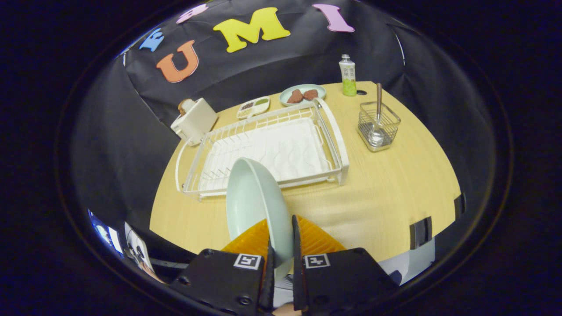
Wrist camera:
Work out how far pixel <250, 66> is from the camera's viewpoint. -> 0.566 m
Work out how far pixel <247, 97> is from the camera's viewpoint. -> 0.735 m
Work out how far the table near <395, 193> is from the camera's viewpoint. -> 0.224 m
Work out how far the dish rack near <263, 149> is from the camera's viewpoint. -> 0.402 m
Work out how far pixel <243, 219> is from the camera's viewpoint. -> 0.225 m
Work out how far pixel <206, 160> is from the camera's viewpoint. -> 0.443 m
